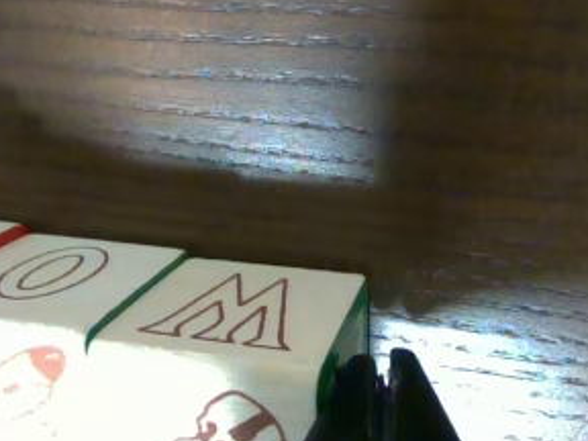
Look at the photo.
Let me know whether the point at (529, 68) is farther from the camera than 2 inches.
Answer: Yep
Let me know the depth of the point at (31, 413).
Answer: 9.7 centimetres
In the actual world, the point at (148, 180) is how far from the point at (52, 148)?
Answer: 1.9 centimetres
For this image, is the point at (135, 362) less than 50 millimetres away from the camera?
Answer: Nope
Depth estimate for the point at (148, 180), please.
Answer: 11.9 centimetres
